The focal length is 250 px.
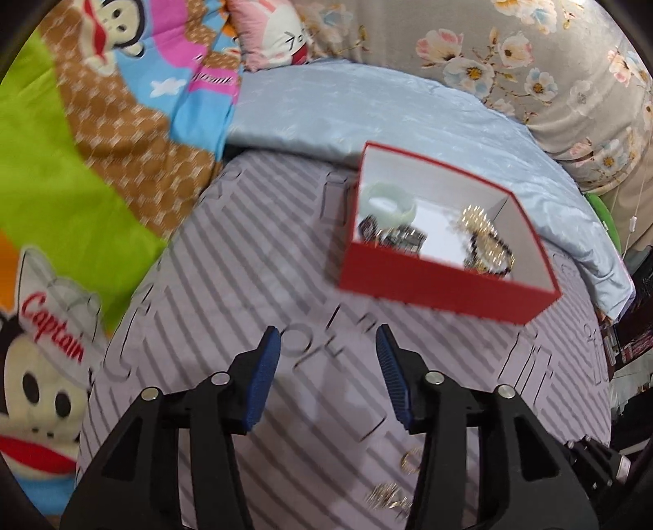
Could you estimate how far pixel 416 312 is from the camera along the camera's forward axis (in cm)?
21.7

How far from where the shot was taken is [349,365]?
18.1 cm

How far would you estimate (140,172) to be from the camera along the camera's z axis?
0.25 meters

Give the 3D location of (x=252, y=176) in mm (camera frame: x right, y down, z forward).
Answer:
(-98, -116, 305)

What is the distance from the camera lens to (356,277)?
0.20 m

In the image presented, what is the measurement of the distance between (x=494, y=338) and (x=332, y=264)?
0.607ft

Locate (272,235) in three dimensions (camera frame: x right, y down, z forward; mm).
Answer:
(-54, -29, 247)

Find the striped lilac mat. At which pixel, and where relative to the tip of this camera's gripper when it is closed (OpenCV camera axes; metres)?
(253, 261), offset (-0.067, -0.038, 0.094)

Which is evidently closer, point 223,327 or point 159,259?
point 223,327

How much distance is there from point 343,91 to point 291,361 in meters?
0.59

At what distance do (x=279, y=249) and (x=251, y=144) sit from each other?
0.20 meters

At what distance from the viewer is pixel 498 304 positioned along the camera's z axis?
0.645ft

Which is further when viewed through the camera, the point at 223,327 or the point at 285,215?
the point at 285,215

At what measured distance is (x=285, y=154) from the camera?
0.35 meters

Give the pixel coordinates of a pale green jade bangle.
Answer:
[390,198]

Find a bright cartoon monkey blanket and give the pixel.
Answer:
[82,143]

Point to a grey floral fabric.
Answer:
(510,53)

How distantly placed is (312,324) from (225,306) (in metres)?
0.07

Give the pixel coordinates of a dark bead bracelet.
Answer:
[486,241]

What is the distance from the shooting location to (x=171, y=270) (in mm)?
203

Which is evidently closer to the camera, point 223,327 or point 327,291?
point 223,327

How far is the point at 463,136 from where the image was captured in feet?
1.53

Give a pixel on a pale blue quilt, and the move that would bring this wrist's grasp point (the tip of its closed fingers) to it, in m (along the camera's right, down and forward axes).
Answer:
[347, 110], offset (0.040, -0.328, 0.282)
